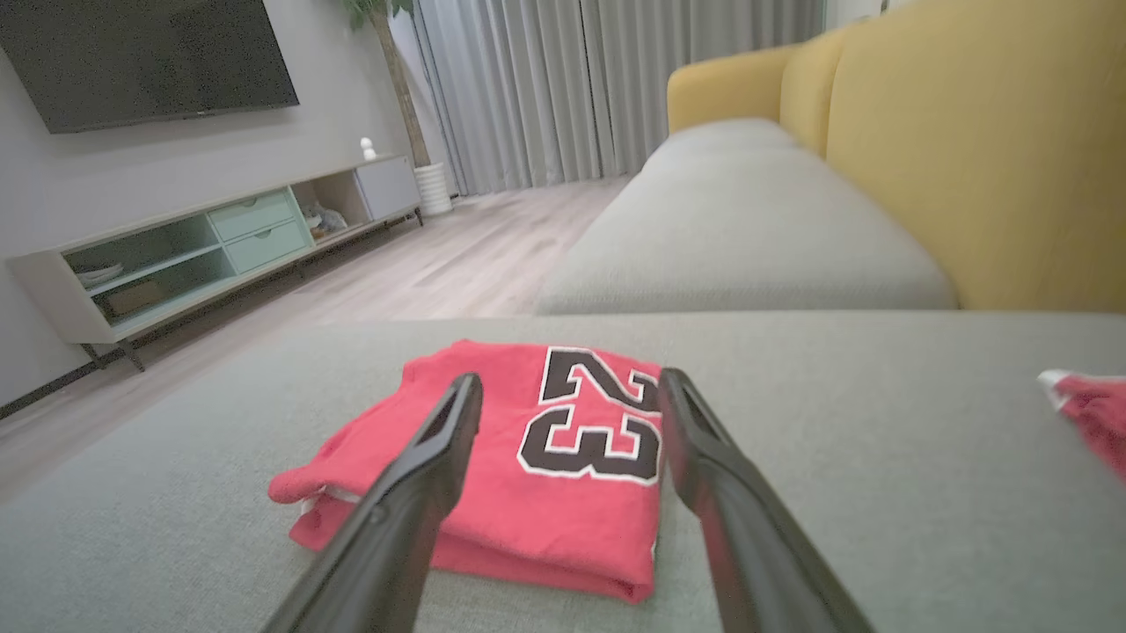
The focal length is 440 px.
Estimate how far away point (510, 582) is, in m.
0.21
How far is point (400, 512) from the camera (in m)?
0.07
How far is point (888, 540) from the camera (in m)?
0.19
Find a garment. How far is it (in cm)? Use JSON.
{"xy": [549, 526], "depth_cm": 20.1}
